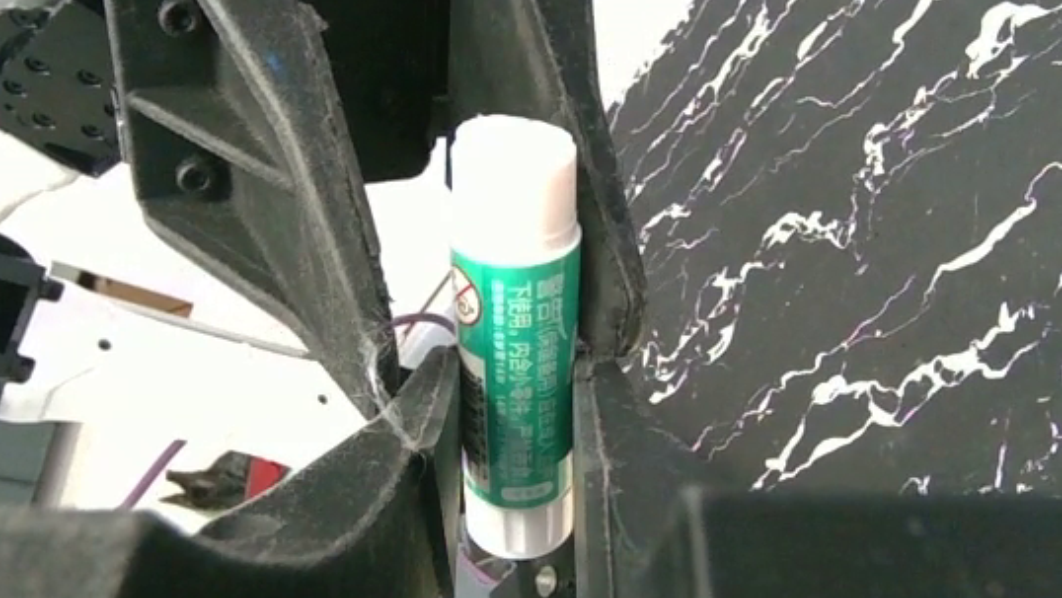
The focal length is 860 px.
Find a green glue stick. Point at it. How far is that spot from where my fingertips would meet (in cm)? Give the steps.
Where the fingertips would meet: at (522, 362), depth ≈ 14.9 cm
Green glue stick: at (512, 354), depth ≈ 12.7 cm
Ahead = object depth - fingertip depth = 12.7 - 14.9 = -2.2 cm
Right of the fingertips ≈ 0.0 cm
Down from the fingertips ≈ -0.4 cm
Total distance = sqrt(ahead^2 + right^2 + down^2) = sqrt((-2.2)^2 + 0.0^2 + (-0.4)^2) = 2.2 cm
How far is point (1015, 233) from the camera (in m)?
0.373
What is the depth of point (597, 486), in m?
0.085
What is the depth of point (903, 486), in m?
0.377
